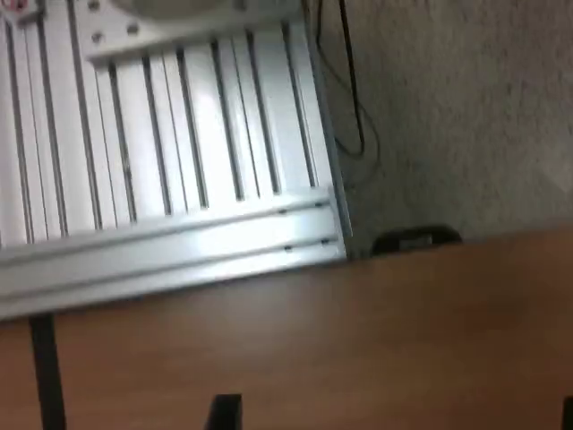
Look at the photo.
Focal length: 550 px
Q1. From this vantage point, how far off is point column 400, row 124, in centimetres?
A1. 121.2 centimetres

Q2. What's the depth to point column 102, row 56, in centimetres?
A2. 45.5 centimetres

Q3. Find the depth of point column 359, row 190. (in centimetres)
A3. 120.9 centimetres

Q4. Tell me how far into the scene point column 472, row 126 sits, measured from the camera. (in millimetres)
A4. 1188 millimetres

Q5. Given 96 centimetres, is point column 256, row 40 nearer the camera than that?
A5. yes

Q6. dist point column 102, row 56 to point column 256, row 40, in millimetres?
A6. 128 millimetres

